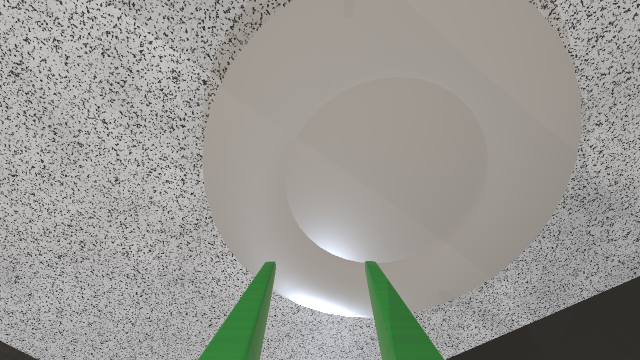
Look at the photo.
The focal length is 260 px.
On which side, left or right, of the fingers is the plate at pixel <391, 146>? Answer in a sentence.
For alignment with the plate, the direction of travel is right.
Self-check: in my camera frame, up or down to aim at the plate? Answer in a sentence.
For the jaws to point directly at the plate, the camera frame direction is up.
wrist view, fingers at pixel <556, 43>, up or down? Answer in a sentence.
In this camera frame, the fingers aim at pixel <556, 43> once they move up.
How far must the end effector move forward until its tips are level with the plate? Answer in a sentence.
The remaining forward travel before the fingers are even with the plate is 3.3 in.
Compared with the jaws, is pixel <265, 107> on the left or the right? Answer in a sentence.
With the gripper as reference, pixel <265, 107> sits to the left.
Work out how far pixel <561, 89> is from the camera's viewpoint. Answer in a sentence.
From where the picture was taken, pixel <561, 89> is about 6.4 in away.
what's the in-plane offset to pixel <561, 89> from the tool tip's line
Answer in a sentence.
Centering the claw on pixel <561, 89> means moving it 6.0 in to the right and 2.9 in up.
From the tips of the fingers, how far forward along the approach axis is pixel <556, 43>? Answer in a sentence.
To be level with pixel <556, 43>, the gripper must still advance 3.0 in.
